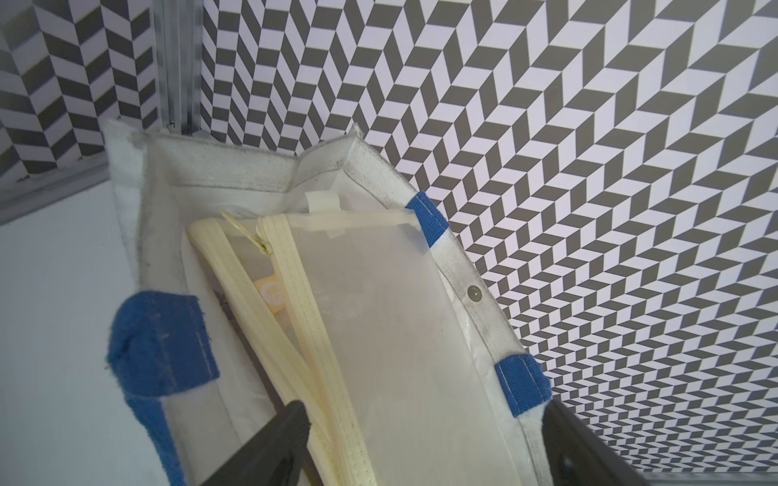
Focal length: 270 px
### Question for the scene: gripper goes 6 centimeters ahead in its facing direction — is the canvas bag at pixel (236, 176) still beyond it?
yes

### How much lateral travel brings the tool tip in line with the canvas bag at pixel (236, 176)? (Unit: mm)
95 millimeters to the left

